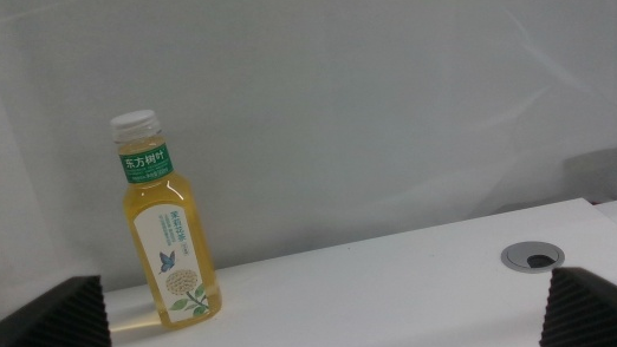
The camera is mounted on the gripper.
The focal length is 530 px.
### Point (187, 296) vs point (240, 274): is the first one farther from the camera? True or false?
false

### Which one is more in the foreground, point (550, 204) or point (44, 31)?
Depth-wise, of point (550, 204) and point (44, 31), the nearer is point (44, 31).

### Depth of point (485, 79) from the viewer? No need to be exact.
The z-distance from the camera to point (485, 79) is 60 cm.

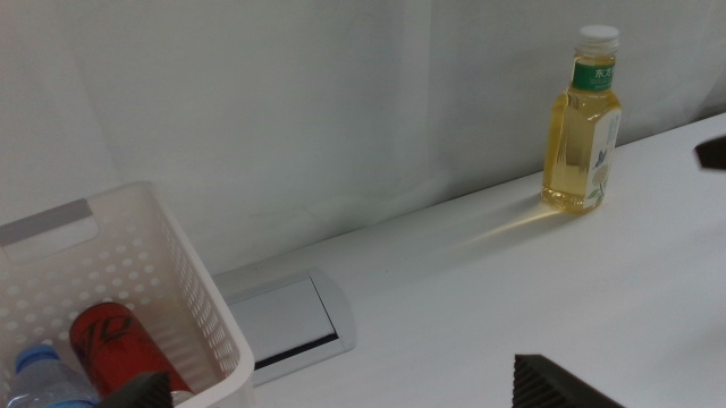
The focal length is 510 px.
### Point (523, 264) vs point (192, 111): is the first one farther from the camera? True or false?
true

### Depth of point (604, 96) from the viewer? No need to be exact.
The z-distance from the camera to point (604, 96) is 49 cm.

